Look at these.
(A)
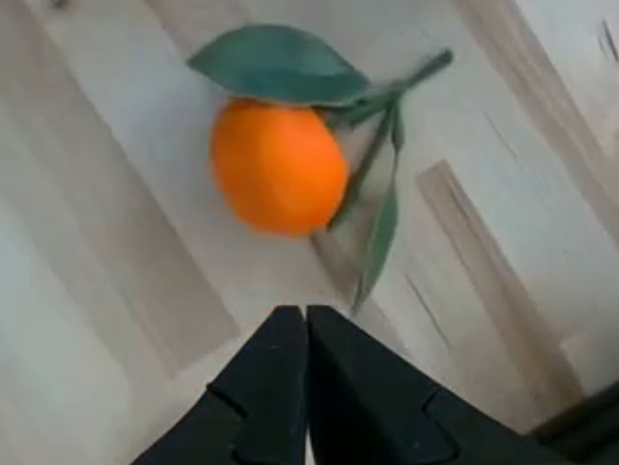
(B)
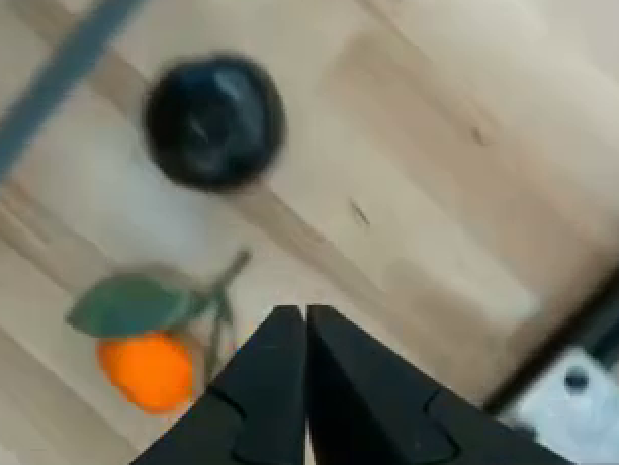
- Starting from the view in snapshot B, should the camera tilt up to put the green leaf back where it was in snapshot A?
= no
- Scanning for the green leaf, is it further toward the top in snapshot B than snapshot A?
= no
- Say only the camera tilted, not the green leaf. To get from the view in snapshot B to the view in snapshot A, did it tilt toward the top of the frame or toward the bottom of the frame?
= toward the bottom of the frame
